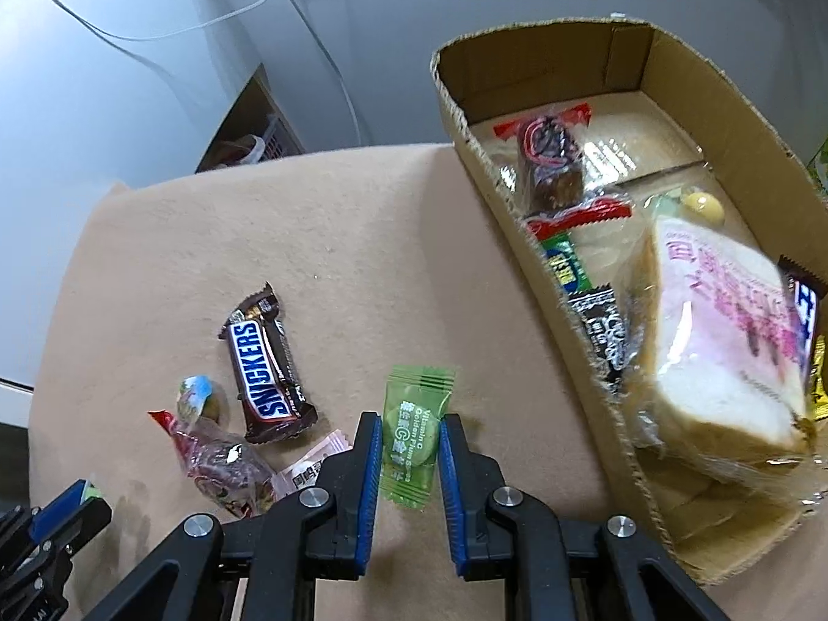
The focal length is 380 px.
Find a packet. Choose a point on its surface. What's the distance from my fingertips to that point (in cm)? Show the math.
Where the fingertips would meet: pixel (409, 432), depth ≈ 12.9 cm
Packet: pixel (418, 394), depth ≈ 12.4 cm
Ahead = object depth - fingertip depth = 12.4 - 12.9 = -0.5 cm
Right of the fingertips ≈ 0.3 cm
Down from the fingertips ≈ -1.5 cm
Straight-line distance = √(ahead² + right² + down²) = √((-0.5)² + 0.3² + (-1.5)²) = 1.6 cm
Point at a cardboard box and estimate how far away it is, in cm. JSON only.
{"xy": [492, 74], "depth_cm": 17.7}
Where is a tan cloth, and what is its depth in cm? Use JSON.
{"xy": [384, 256], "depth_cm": 19.4}
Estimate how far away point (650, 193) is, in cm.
16.9
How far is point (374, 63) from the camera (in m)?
0.523
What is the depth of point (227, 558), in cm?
6.1
